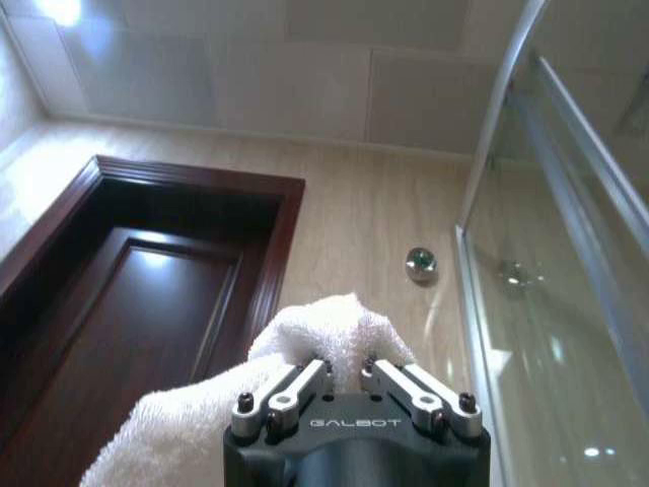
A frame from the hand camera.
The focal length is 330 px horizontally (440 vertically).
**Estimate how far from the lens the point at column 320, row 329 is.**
Around 204 millimetres.

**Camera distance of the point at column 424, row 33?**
Around 1063 millimetres.

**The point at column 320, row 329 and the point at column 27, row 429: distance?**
Around 1023 millimetres.

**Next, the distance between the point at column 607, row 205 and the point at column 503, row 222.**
Around 328 millimetres.

